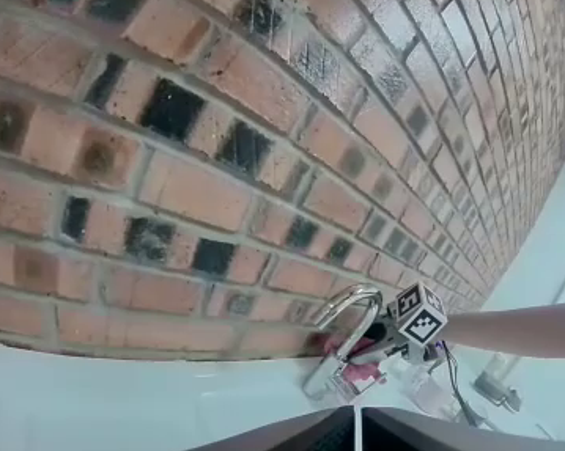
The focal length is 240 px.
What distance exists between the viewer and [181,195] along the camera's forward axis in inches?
9.90

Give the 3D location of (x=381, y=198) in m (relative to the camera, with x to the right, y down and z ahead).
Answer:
(0.154, -0.048, 0.363)

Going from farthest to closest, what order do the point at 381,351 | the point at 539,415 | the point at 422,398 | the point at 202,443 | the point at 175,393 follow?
the point at 539,415, the point at 422,398, the point at 381,351, the point at 175,393, the point at 202,443

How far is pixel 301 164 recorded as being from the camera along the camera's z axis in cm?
29.0

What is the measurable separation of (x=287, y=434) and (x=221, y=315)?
0.886ft

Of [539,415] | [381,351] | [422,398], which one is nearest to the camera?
[381,351]

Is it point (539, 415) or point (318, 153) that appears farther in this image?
point (539, 415)

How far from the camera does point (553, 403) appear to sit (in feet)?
1.59

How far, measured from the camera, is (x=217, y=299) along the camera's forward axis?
0.31 m

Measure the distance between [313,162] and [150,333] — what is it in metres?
0.29

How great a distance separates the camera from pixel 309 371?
0.41 metres

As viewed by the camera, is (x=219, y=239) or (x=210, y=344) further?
(x=210, y=344)

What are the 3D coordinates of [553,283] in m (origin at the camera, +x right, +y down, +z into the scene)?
(1.550, 0.241, 0.771)

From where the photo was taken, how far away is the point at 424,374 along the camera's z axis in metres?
0.49

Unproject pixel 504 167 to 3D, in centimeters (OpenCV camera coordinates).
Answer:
(62.1, -21.9, 51.2)

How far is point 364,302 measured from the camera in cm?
45.4

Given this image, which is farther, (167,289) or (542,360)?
(542,360)

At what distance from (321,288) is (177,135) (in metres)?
0.29

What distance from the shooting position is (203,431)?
0.25m

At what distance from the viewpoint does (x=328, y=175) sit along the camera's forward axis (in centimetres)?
31.0

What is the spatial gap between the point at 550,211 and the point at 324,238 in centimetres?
169.0

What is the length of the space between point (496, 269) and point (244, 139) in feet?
4.38

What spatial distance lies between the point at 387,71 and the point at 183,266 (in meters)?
0.35
